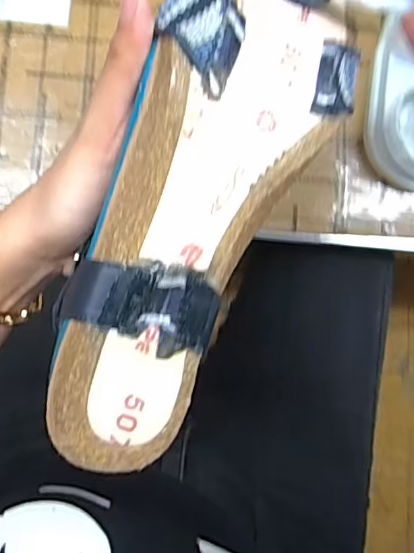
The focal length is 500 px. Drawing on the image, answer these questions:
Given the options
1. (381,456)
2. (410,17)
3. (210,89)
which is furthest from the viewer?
(381,456)

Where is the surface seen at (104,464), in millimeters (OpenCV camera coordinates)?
(-40, 70, 206)

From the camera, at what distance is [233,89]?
18.6cm

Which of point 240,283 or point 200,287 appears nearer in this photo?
point 200,287

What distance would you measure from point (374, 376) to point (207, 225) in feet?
1.02

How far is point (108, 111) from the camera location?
19.2 centimetres

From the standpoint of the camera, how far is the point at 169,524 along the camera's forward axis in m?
0.27

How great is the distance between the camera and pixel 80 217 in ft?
0.68

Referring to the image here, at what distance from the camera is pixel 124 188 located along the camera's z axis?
7.40 inches

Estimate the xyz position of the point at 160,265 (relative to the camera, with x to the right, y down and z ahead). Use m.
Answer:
(-0.019, -0.005, 0.199)

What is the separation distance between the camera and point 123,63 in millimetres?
183

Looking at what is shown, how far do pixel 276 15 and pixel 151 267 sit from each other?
4.59 inches

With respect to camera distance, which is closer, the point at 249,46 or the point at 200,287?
the point at 249,46

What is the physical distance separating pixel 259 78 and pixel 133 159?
6.0 cm

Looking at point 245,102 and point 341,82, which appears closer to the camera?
point 245,102

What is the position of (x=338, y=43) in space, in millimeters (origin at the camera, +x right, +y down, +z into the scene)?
(58, -102, 213)

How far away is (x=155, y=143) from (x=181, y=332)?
3.06 inches

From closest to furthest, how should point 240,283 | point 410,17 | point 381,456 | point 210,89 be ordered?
1. point 210,89
2. point 410,17
3. point 240,283
4. point 381,456

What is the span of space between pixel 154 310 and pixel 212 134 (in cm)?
7.3

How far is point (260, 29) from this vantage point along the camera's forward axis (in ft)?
0.63

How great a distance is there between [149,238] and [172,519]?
0.15 metres

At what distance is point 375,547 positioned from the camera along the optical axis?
1.18 metres

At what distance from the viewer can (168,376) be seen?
214 millimetres
